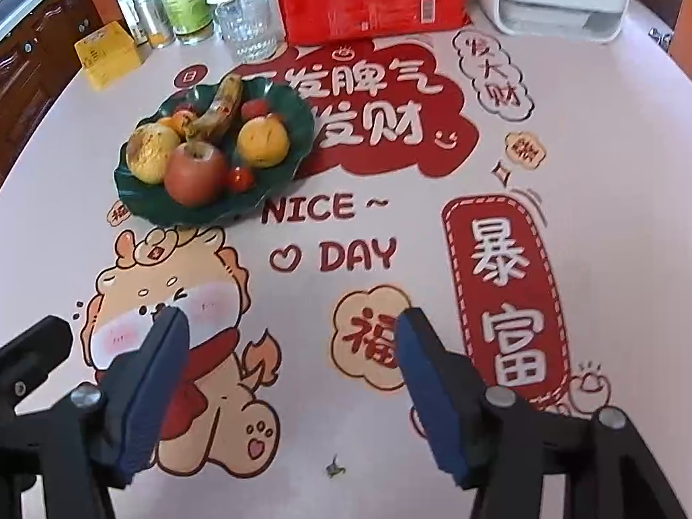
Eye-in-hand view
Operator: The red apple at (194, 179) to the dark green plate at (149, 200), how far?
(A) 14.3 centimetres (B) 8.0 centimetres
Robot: B
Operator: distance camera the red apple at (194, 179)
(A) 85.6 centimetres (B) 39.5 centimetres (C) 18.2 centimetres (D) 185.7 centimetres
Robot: B
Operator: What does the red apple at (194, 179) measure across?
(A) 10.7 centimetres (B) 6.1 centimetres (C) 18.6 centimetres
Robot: B
